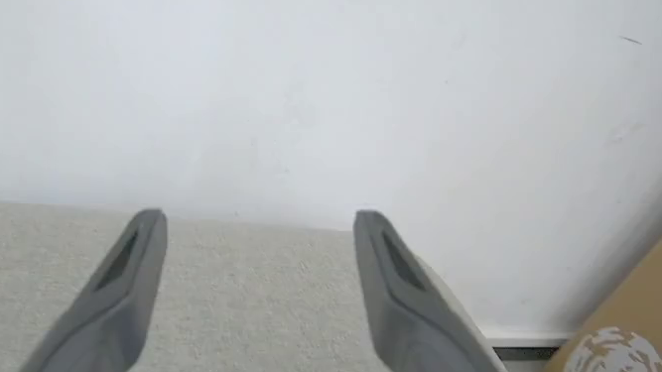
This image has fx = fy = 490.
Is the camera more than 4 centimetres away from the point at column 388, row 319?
yes
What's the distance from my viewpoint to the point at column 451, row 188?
about 64.4 centimetres
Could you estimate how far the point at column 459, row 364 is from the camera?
about 7.3 centimetres
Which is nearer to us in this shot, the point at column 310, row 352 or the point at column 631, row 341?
the point at column 310, row 352
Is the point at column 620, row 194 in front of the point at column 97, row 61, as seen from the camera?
no
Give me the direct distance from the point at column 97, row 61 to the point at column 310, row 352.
about 31.6 centimetres
